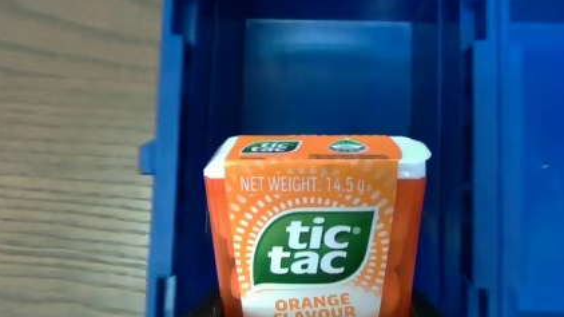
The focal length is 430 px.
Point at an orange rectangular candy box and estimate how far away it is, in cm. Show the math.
Position in the image: (314, 197)
Edge pixels: (217, 264), (413, 264)
Span in the image = 413 - 217 = 196 px
Physical span ≈ 3.2 cm
Depth = focal length * physical span / span in the image = 430 * 3.2 / 196 = 7.0 cm
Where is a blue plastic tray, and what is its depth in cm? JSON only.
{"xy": [487, 10], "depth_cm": 12.3}
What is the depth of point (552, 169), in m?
0.198
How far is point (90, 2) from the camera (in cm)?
21.9
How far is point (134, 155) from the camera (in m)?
0.210
